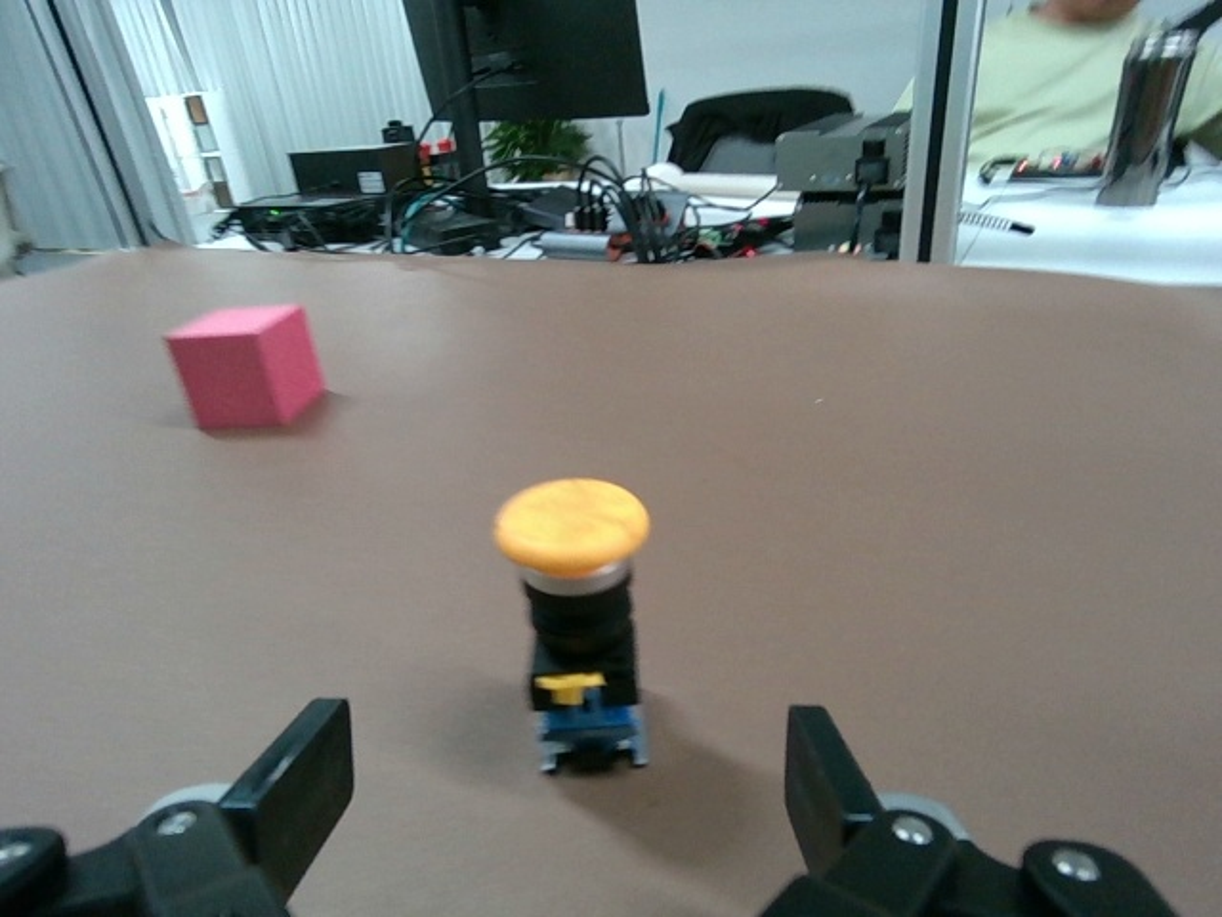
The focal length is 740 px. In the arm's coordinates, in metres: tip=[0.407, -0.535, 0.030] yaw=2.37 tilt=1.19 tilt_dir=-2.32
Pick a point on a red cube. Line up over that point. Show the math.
Red cube: pixel (249, 362)
Where the gripper would land: (587, 857)
Error right in the image: about -0.203 m
Error up in the image: about 0.293 m
Image right, in the arm's axes = (cos(yaw), sin(yaw)) = (cos(2.37), sin(2.37)) = (-0.717, 0.697)
Image up, in the arm's axes = (-sin(yaw), cos(yaw)) = (-0.697, -0.717)
Move = error right * image right + error up * image up = -0.203 * (-0.717, 0.697) + 0.293 * (-0.697, -0.717) = (-0.059, -0.352) m
Goal = tip + move = (0.407, -0.535) + (-0.059, -0.352) = (0.348, -0.887) m
Distance to move = sqrt((-0.059)^2 + (-0.352)^2) = 0.357 m
Lined up to begin with (within 0.02 m)? 0.357 >= 0.02, so no
